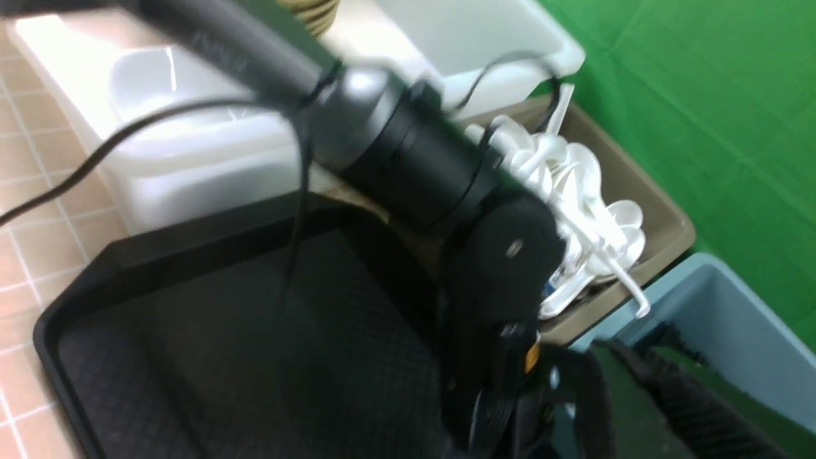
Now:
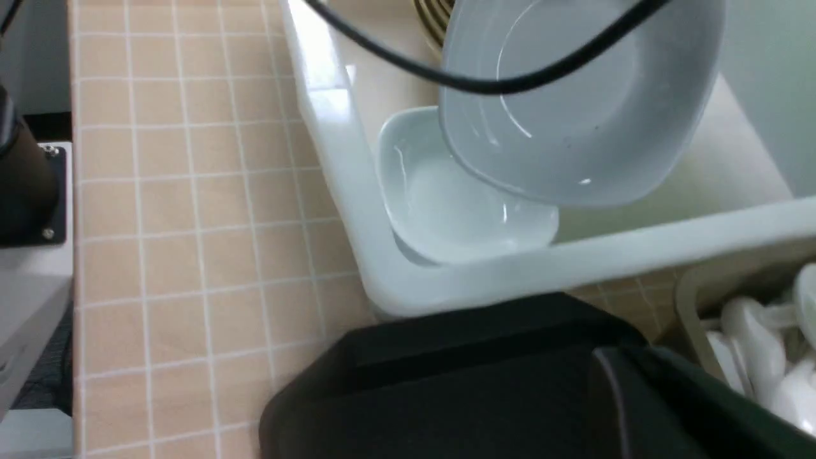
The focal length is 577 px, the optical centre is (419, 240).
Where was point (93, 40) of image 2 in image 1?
out of view
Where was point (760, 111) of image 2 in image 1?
[437, 50]
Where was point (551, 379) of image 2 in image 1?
[312, 258]
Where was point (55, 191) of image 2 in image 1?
out of view
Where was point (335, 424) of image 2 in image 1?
[115, 329]
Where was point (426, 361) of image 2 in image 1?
[193, 258]
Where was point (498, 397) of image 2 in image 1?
[269, 279]
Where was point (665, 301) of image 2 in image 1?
hidden
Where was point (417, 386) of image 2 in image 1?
[191, 285]
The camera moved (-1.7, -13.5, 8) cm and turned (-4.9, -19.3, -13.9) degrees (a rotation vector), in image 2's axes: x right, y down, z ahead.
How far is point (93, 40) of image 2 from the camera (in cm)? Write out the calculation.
Same point in image 1: out of view, so can't triangulate
Estimated depth ≈ 48.9 cm
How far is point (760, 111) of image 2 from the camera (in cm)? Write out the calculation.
Same point in image 1: (437, 50)
Lens distortion: small
Corrected for the turn = (437, 50) rotated by (4.9, 19.3, 13.9) degrees = (703, 11)
Shift in y = 11 − 111 = -100 px
Pixels from centre = 11 − 240 = -229 px
Depth = (focal length × move down − pixels from centre × move ahead) ÷ shift = (577 × (-13.5) − (-229) × 8) ÷ (-100) = (-7789.5 − (-1832)) ÷ (-100) = -5957.5 ÷ (-100) = 59.6 cm
